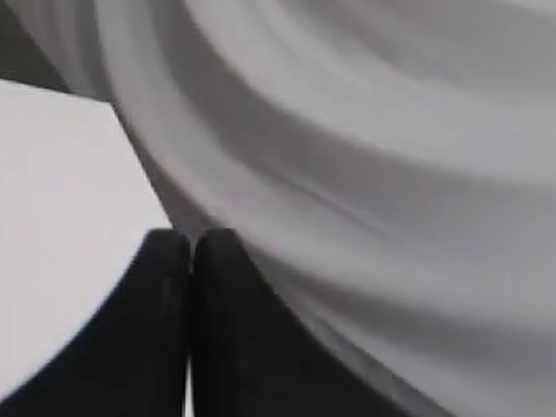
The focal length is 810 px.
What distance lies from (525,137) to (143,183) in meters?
0.545

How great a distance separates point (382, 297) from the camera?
134.4 cm

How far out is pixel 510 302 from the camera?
120.9 centimetres

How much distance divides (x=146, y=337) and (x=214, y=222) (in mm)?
1550

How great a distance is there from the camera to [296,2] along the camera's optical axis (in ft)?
4.912

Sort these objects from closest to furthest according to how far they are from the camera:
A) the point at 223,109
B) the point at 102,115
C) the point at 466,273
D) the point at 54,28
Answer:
the point at 102,115, the point at 466,273, the point at 223,109, the point at 54,28

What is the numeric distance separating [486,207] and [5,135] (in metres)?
0.689

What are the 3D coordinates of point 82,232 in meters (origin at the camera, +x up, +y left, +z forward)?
(-0.029, 0.225, 0.926)

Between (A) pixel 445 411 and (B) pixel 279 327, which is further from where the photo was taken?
(A) pixel 445 411

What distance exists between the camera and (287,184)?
151.0 cm

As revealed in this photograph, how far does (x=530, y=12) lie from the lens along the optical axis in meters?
1.174

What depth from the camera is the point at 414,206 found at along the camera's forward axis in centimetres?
131.2

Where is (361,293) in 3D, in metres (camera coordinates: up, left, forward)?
(-0.134, -0.133, 1.371)

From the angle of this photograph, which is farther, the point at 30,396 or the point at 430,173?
the point at 430,173

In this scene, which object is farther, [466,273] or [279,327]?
[466,273]

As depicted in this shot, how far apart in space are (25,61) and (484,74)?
7.210 feet

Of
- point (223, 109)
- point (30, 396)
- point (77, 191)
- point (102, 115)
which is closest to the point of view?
point (30, 396)

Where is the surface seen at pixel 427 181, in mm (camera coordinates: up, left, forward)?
(44, -228, 1293)

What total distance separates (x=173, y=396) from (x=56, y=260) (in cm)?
82.5

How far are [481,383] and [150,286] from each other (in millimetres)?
1213

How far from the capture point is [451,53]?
4.176ft

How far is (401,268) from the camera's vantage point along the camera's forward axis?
1.327 metres

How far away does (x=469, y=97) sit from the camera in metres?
1.264
